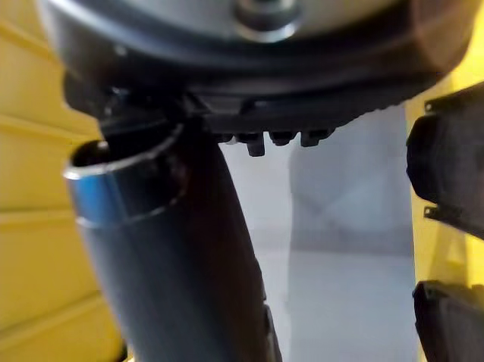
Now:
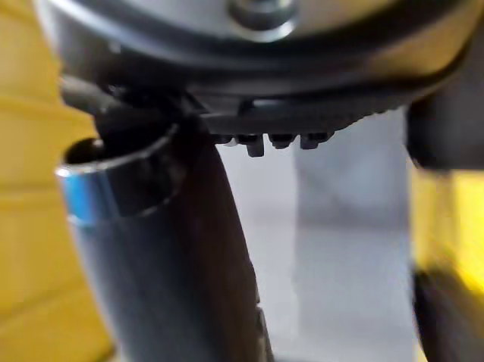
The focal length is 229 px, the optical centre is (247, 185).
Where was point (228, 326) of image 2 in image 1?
on the gripper
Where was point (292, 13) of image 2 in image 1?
on the gripper
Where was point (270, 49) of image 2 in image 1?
on the gripper
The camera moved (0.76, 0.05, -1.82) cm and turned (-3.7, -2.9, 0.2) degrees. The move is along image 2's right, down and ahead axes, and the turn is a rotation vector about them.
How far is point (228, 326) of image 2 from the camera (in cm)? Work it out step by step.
Same point in image 1: it moves with the camera, so can't triangulate
Depth: about 6.0 cm
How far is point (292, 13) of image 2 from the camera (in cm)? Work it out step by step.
Same point in image 1: it moves with the camera, so can't triangulate
Depth: about 4.0 cm
